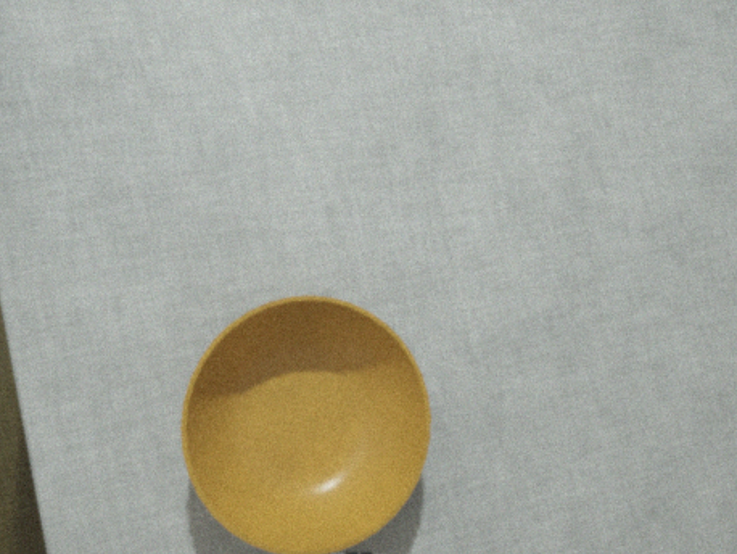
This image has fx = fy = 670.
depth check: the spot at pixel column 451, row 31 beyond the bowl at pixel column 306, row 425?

yes

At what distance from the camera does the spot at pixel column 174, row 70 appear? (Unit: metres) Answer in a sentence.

Looking through the camera, the spot at pixel column 174, row 70 is about 0.460 metres away.

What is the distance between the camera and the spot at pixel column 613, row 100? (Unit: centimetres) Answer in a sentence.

The camera sees the spot at pixel column 613, row 100 at a depth of 57.1 centimetres.

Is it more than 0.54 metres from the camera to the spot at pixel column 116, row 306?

no

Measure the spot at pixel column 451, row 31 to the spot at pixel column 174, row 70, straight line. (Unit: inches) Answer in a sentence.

A string stretched from the spot at pixel column 451, row 31 to the spot at pixel column 174, row 70 would measure 8.7 inches.

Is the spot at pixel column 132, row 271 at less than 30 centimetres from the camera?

no

